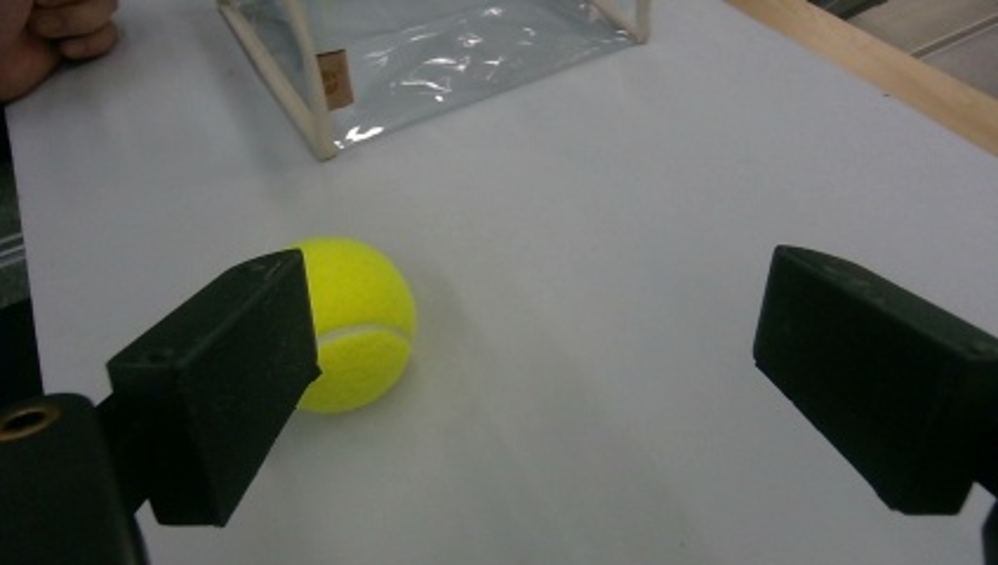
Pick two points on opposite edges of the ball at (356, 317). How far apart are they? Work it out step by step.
Physical size ~ 6.2 cm
Opposite edges: (354, 240), (359, 407)
Apparent size = sqrt((359 - 354)**2 + (407 - 240)**2) = 167 px
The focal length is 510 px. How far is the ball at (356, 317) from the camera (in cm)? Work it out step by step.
Distance = focal length * physical size / apparent size = 510 * 6.2 / 167 = 18.9 cm
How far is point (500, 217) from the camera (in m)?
0.274
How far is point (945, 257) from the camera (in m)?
0.258
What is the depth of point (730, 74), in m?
0.348
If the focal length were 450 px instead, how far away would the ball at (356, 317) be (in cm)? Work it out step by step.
Distance = focal length * physical size / apparent size = 450 * 6.2 / 167 = 16.7 cm
